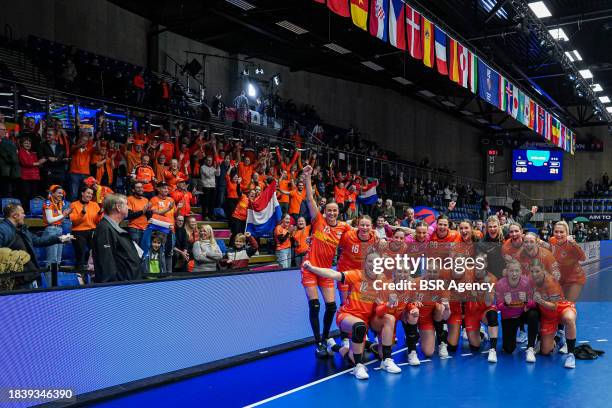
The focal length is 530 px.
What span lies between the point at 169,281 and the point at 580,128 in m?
36.4

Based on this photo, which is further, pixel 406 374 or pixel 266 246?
pixel 266 246

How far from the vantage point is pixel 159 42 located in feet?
62.3

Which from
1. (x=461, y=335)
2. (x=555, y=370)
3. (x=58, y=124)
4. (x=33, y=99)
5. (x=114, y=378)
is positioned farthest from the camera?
(x=33, y=99)

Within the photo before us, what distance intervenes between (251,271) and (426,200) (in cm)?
1661

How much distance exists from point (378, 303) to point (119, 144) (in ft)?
27.8

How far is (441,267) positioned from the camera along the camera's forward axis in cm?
669

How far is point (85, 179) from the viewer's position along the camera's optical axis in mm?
9477

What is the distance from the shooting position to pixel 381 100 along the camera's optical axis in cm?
2947

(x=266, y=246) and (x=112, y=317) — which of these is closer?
(x=112, y=317)

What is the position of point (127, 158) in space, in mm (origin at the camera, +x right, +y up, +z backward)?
(-3633, 926, -10805)

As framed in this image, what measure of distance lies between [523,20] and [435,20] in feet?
8.32

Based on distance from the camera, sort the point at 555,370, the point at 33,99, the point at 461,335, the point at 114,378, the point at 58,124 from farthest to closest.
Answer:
the point at 33,99
the point at 58,124
the point at 461,335
the point at 555,370
the point at 114,378

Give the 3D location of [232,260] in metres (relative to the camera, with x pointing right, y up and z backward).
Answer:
(-1.01, -0.78, -7.32)

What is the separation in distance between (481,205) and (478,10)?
41.6 feet

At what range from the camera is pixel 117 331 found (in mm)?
5070

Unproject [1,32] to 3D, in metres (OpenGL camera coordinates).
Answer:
(-8.32, 4.69, -14.51)

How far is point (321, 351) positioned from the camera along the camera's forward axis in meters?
6.59

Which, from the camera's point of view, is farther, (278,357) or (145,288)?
(278,357)

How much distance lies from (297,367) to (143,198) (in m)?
4.24

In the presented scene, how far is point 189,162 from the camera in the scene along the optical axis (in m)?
12.3

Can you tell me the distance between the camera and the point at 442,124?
3366 cm

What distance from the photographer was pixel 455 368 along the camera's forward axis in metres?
6.11
